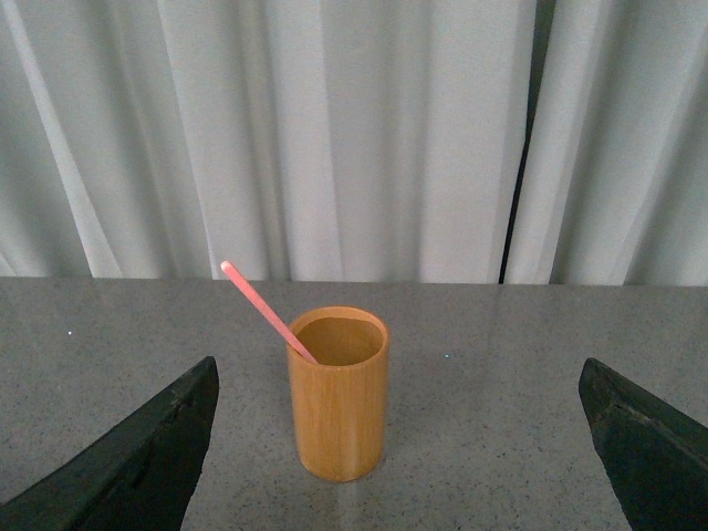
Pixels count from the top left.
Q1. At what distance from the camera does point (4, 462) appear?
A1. 39.8 centimeters

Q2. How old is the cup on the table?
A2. I can't tell the cup's age from the photo.

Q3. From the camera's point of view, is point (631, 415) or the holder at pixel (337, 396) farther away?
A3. The holder at pixel (337, 396)

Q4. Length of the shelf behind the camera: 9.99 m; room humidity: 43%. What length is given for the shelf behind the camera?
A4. 9.99 m

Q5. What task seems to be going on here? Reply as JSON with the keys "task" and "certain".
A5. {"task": "possibly placing a stick in a cup or taking it out", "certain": false}

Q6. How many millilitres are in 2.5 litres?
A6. 2500 millilitres

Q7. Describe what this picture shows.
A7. An orange-brown cup with a thin pink stick in it stands on a speckled grey surface in front of pale curtains, with two dark gripper fingers at the edges.

